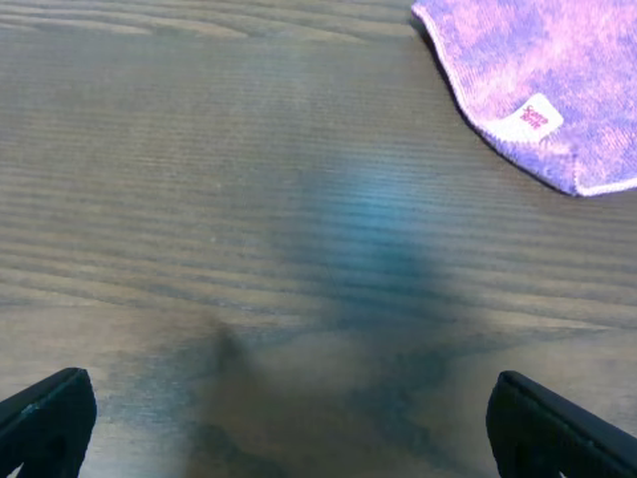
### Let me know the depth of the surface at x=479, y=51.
26.0 cm.

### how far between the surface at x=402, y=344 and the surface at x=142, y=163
15.6 cm.

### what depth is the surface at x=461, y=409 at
17.3 cm.

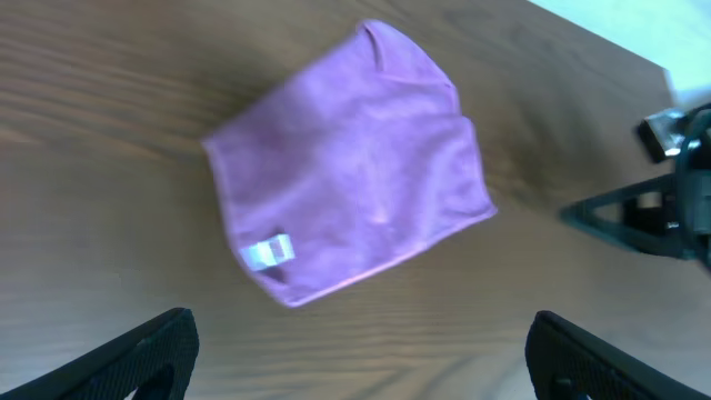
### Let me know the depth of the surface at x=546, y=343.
8.6 cm.

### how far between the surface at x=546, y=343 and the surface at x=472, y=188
35.7 cm.

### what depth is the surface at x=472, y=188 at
42.9 cm.

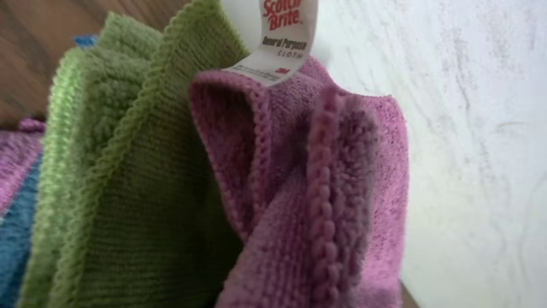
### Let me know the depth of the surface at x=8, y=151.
11.9 cm.

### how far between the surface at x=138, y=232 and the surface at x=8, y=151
8.9 cm.

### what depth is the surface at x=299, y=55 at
8.9 cm.

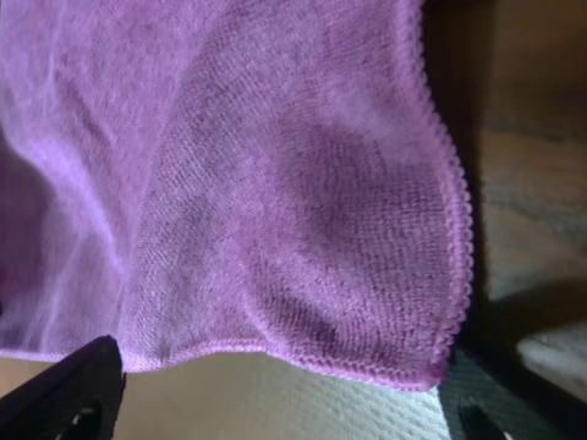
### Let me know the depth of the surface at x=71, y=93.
18.0 cm.

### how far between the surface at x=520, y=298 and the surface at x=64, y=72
20.1 cm.

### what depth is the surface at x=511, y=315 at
8.7 cm.

